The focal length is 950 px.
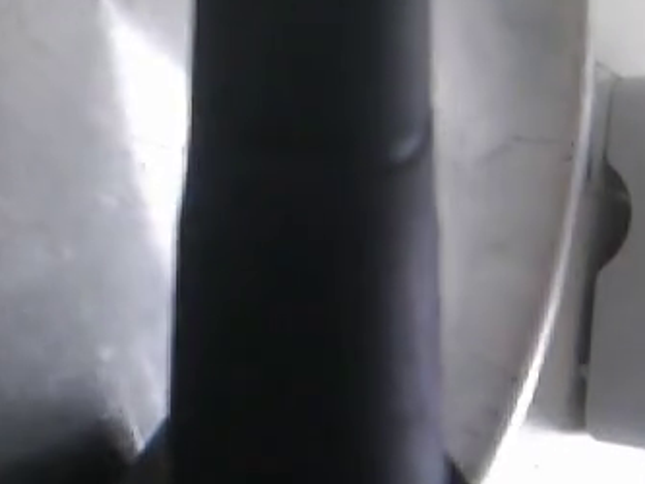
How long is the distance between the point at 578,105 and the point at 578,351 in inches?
2.62

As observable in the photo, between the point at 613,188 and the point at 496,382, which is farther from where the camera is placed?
the point at 613,188

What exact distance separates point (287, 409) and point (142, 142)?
70mm

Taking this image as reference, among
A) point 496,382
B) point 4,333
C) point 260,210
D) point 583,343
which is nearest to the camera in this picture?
point 260,210

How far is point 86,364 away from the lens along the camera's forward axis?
0.118m

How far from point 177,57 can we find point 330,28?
70 mm

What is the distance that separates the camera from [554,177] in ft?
0.579

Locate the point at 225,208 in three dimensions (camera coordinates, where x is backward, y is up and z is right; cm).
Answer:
(-6.2, 0.2, -0.6)

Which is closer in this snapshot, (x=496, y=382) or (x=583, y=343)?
(x=496, y=382)

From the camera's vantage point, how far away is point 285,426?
62 mm

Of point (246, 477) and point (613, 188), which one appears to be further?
point (613, 188)

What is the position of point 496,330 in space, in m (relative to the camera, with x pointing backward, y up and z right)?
(-0.169, -0.015, 0.030)

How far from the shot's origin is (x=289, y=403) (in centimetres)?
6.2

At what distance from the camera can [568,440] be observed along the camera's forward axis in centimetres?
22.1

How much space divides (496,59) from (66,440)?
10.2cm

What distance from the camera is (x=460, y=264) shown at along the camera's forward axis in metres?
0.168

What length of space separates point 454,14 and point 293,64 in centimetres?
11.2

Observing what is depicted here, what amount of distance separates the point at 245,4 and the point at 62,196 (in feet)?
0.199

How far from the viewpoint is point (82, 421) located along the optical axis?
0.389 feet

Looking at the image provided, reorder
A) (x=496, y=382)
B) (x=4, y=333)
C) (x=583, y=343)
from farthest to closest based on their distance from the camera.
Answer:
(x=583, y=343)
(x=496, y=382)
(x=4, y=333)

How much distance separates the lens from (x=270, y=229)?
0.061m

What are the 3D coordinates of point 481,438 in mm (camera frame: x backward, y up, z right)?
(-162, -33, 27)

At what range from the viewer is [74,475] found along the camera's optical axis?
0.118 metres
